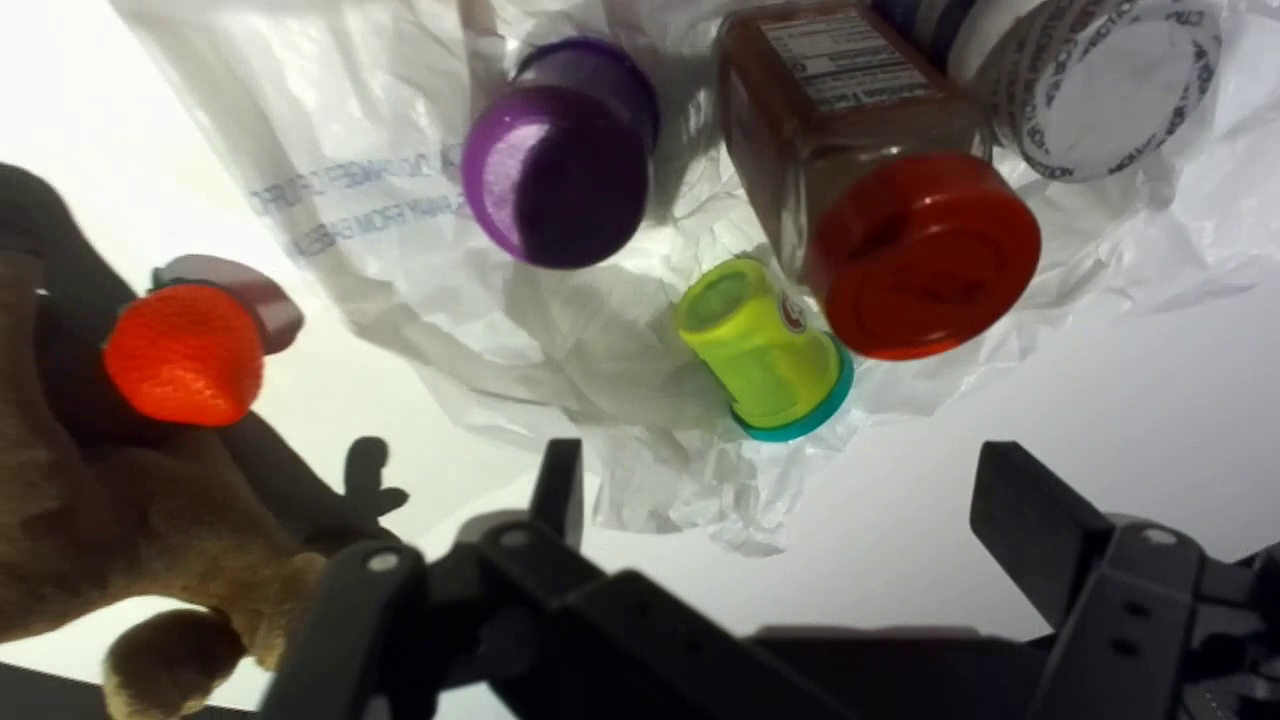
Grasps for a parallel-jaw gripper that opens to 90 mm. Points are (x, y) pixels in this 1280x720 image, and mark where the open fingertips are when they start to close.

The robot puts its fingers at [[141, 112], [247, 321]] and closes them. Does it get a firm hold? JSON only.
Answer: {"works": false, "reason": "finger_hits_object"}

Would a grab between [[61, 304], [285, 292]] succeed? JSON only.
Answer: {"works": false, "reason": "blocked"}

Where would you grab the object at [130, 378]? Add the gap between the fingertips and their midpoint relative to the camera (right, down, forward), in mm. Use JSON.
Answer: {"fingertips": [[97, 226], [275, 402]], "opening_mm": 84, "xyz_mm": [-148, -13, 243]}

